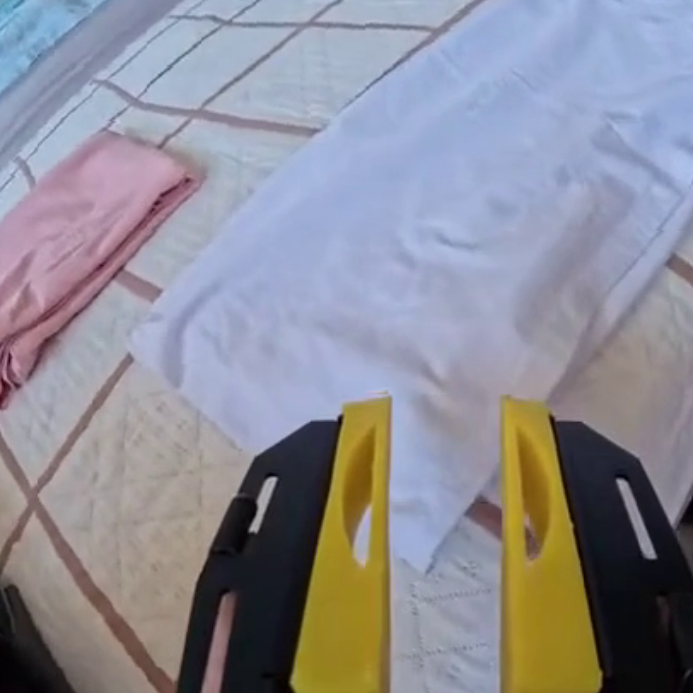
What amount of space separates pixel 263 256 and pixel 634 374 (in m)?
0.229

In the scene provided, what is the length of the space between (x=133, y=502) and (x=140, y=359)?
96 millimetres

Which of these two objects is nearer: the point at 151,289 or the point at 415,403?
the point at 415,403

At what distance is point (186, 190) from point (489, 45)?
27.8cm

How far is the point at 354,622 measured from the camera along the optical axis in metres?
0.066

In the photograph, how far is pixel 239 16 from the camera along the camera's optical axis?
593 millimetres

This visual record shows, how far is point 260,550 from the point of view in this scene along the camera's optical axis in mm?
80

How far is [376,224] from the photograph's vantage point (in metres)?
0.288

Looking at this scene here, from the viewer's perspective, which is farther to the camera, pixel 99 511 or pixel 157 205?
pixel 157 205

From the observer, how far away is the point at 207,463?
0.253m

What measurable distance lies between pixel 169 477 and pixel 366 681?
0.227 meters

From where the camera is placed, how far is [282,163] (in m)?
0.357

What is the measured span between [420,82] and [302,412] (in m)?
0.279

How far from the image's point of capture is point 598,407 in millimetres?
206

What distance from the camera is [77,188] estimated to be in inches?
17.27

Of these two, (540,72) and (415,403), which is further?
(540,72)

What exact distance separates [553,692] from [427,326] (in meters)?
0.201

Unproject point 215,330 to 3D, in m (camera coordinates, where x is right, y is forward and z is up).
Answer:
(-0.081, 0.293, 0.011)

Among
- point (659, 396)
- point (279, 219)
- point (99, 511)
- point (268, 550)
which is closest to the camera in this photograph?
point (268, 550)

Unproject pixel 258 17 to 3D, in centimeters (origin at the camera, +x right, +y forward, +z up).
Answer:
(-13.0, 56.2, 43.6)

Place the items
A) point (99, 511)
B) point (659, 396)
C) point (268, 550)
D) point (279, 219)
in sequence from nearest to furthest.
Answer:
point (268, 550) < point (659, 396) < point (99, 511) < point (279, 219)

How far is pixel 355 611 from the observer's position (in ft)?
0.223

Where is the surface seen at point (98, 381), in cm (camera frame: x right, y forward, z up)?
(-17.7, 32.0, -2.0)
